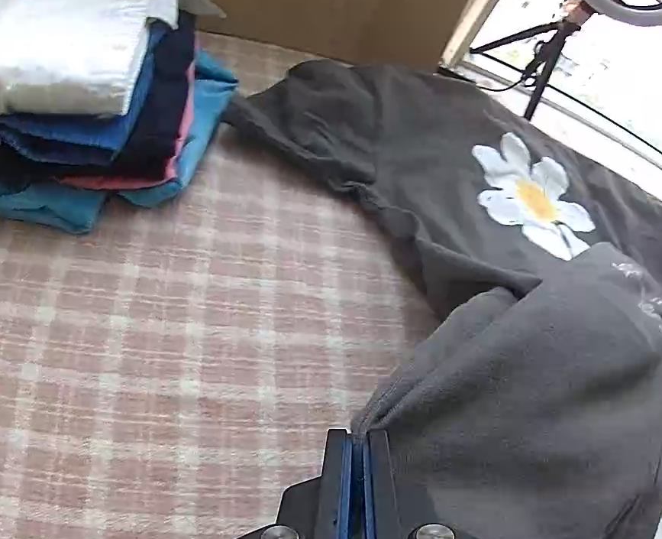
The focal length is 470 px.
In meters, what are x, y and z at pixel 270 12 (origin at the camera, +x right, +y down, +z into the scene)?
(-0.080, -0.330, 0.535)

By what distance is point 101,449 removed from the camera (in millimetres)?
227

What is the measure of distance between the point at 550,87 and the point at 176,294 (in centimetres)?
84.1

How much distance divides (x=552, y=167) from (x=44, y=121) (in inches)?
22.31

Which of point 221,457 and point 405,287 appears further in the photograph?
point 405,287

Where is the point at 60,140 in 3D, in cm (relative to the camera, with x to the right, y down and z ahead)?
(-17.7, -8.8, 26.2)

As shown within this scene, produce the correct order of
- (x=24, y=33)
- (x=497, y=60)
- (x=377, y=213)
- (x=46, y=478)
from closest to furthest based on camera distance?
(x=46, y=478) → (x=24, y=33) → (x=377, y=213) → (x=497, y=60)

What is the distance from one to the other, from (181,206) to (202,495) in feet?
0.70

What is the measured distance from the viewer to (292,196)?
395 millimetres

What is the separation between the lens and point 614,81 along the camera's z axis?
795mm

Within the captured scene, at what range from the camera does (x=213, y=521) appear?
0.738 feet

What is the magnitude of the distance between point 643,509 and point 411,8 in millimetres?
615

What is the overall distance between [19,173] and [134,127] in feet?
0.29

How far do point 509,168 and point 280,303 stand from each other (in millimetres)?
358

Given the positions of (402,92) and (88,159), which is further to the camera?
(402,92)

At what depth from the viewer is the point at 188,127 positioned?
361mm

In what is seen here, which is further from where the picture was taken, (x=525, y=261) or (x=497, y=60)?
(x=497, y=60)

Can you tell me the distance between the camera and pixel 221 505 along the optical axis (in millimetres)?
232

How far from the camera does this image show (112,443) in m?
0.23

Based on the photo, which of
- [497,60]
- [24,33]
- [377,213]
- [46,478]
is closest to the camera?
[46,478]

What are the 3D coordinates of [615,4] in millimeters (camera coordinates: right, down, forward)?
(401, -399, 511)

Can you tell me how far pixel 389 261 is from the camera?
38.6 centimetres

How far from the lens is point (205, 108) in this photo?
0.40 metres
